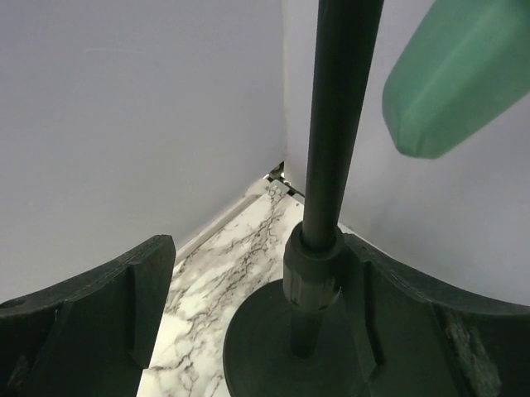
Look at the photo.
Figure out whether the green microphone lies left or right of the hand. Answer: right
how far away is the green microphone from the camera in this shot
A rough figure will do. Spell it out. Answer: sixty-one millimetres
